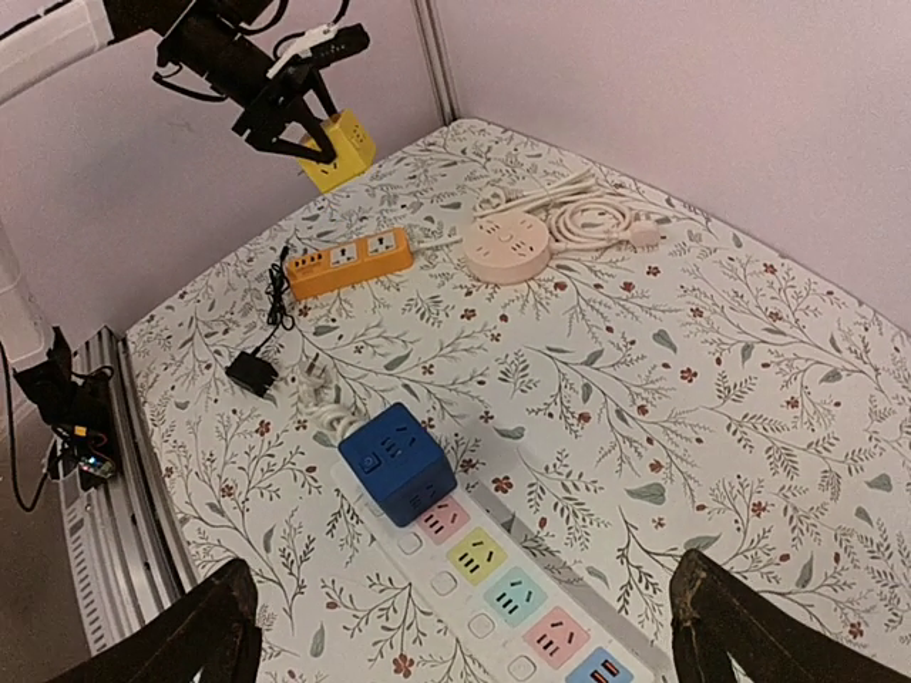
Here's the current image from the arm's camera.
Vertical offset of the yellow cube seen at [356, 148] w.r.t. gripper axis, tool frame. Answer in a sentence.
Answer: I'd say 70 mm up.
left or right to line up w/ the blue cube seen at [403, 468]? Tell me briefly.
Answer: Hmm, left.
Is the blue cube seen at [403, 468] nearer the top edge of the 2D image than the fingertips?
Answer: Yes.
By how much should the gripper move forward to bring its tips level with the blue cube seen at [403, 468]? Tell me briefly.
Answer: 191 mm along the approach axis.
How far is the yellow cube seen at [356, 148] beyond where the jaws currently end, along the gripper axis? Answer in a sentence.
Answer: That'd be 425 mm.
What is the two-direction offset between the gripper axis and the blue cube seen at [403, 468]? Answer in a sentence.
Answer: Move the gripper 37 mm left and 126 mm down.
